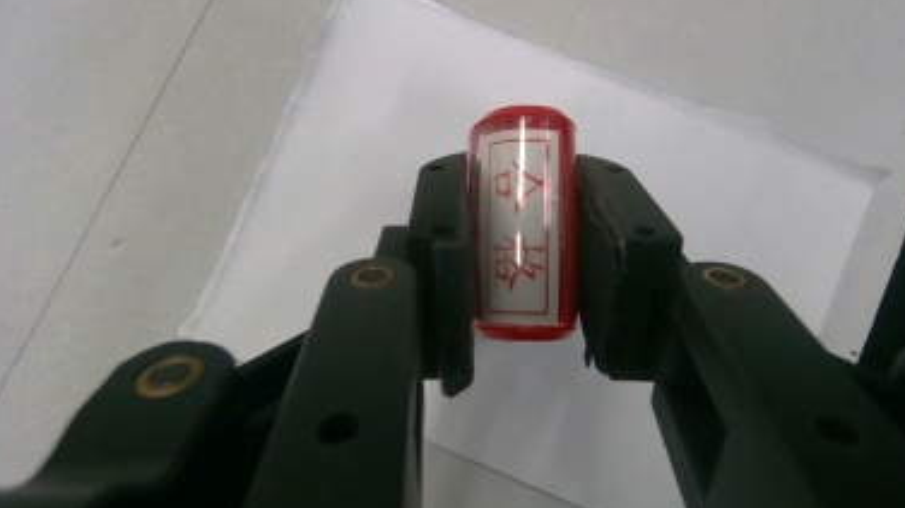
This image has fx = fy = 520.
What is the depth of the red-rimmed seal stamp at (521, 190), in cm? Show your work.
Physical size ~ 4.7 cm
Edge pixels: (520, 106), (525, 337)
Size in the image = sqrt((525 - 520)**2 + (337 - 106)**2) = 231 px
Depth = focal length * physical size / size in the image = 520 * 4.7 / 231 = 10.6 cm
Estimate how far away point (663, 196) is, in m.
0.140
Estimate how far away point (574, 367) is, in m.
0.136
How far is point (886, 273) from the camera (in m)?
0.142
